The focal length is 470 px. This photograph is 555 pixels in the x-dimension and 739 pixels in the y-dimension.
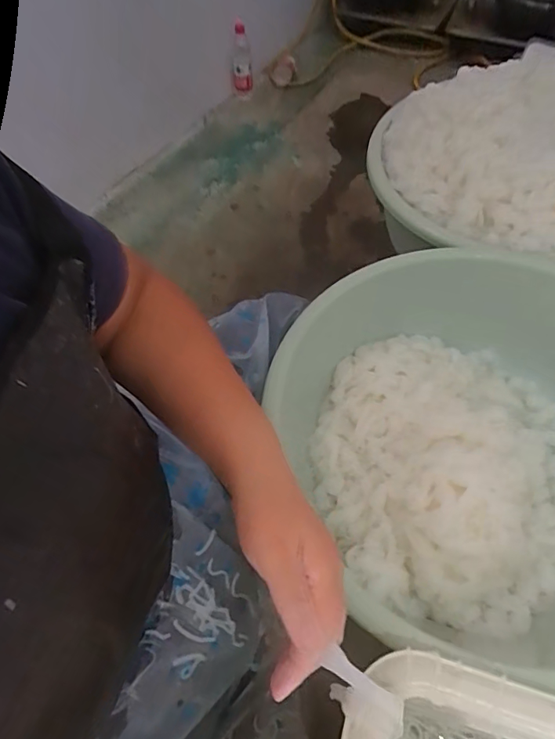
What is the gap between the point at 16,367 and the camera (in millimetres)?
221

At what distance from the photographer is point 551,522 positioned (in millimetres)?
553

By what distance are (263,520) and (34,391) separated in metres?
0.16

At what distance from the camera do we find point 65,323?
259 mm

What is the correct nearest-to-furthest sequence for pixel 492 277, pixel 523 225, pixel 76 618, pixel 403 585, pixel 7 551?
pixel 7 551, pixel 76 618, pixel 403 585, pixel 492 277, pixel 523 225

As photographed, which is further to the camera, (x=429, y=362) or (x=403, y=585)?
(x=429, y=362)

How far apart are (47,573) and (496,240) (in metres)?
0.65

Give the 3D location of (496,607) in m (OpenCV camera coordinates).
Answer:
(0.235, 0.256, 0.505)

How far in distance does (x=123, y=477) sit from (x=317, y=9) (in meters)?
2.29

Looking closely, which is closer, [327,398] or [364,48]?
[327,398]

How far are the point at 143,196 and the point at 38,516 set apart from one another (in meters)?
1.32

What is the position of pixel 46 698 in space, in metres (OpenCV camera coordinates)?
(-0.104, 0.148, 0.212)

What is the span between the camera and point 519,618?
1.670 feet

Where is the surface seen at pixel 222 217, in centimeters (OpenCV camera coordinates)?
(-15.5, -42.8, 132.2)

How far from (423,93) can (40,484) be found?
0.80 meters

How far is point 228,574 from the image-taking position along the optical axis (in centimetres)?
45.3

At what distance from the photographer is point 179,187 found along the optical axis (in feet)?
4.61

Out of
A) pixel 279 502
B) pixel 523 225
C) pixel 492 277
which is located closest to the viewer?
pixel 279 502

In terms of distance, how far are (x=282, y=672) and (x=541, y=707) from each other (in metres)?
0.20

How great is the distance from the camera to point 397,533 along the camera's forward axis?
0.52m

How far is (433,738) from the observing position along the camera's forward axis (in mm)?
401

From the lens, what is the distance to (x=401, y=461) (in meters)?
0.56
